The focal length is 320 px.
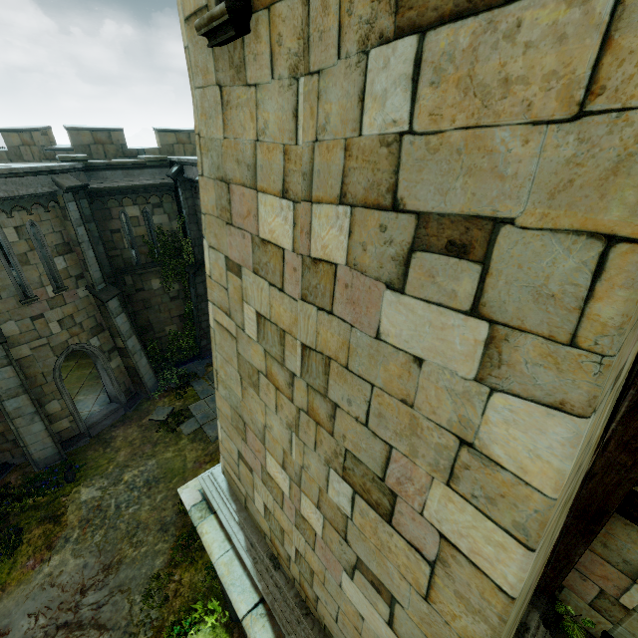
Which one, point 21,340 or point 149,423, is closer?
point 21,340

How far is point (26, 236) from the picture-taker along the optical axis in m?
10.9

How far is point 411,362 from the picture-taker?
1826mm

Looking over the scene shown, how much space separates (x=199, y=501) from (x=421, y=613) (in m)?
4.58

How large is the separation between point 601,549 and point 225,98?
604 centimetres

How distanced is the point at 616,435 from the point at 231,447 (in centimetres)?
464

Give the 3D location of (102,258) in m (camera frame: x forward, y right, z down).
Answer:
(13.97, -9.49, -2.64)

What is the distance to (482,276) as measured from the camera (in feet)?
4.60

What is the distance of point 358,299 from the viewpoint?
2.02 meters

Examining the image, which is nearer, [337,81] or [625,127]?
[625,127]

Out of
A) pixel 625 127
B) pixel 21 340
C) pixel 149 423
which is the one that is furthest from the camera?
pixel 149 423

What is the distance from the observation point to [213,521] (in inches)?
213

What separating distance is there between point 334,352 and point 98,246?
15260 millimetres

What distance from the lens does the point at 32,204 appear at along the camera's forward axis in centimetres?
1079

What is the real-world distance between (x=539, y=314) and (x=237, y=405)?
3738mm

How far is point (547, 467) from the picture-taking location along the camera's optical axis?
54.8 inches

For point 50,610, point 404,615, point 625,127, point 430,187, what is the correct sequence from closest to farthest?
1. point 625,127
2. point 430,187
3. point 404,615
4. point 50,610

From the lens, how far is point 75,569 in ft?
30.7

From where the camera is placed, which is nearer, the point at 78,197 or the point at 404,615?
the point at 404,615

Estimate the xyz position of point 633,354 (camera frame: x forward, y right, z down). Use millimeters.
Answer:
(2145, 2114, 238)

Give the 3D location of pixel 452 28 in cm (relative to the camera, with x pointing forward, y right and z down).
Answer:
(125, 52, -114)

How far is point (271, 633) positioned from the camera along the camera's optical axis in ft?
13.7

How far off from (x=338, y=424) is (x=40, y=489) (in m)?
14.5
